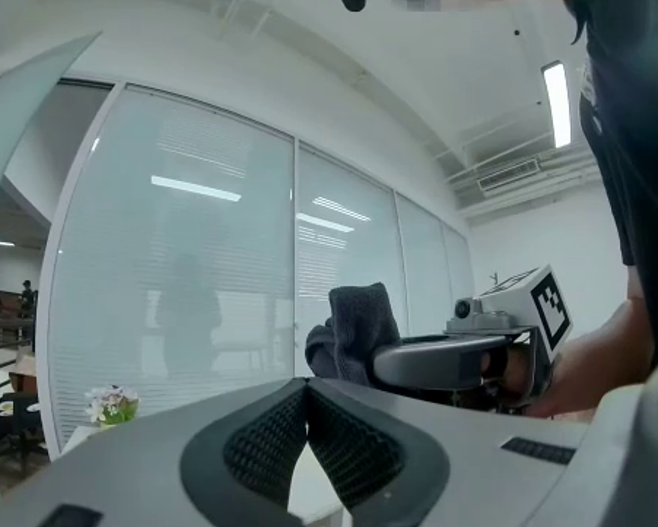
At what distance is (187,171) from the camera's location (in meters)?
0.865

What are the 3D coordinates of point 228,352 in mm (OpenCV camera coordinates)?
(-428, 386, 846)

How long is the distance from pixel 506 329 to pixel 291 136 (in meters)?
1.482

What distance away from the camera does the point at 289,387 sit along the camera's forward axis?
0.092 m

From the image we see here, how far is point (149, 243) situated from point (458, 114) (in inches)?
120.14

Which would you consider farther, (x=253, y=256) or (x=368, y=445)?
(x=253, y=256)

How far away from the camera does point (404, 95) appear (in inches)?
75.70

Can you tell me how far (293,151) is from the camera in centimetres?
128.1

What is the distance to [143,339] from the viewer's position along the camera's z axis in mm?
649

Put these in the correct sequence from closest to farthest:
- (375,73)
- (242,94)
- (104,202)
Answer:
1. (104,202)
2. (242,94)
3. (375,73)

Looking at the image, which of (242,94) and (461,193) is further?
(461,193)

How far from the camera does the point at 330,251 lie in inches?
51.33

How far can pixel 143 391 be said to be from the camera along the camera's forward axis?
1.973 feet

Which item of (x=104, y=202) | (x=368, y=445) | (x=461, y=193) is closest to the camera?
(x=368, y=445)

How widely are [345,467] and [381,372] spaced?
6.6cm

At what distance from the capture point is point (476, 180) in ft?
9.398

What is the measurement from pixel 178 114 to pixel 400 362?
1376mm

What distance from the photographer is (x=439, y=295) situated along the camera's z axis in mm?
2099

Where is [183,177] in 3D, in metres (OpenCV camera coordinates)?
(-0.662, -0.405, 0.850)

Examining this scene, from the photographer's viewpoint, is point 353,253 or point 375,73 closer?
point 353,253

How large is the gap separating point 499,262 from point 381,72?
9.577ft

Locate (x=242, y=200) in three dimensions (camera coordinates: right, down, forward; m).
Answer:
(-0.422, -0.315, 1.017)

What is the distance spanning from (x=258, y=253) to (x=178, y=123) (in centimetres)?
80.3
